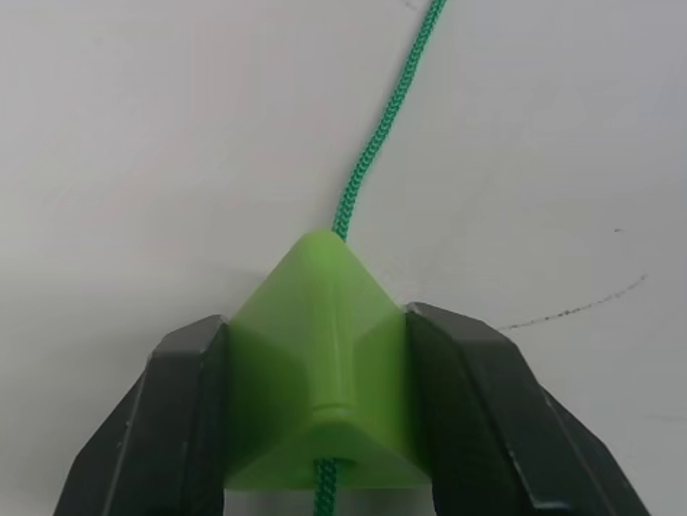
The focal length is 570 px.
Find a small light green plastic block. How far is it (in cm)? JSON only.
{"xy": [316, 341], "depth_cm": 7.5}
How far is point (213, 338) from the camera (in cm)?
8.5
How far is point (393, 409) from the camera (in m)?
0.08
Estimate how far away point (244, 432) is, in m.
0.08
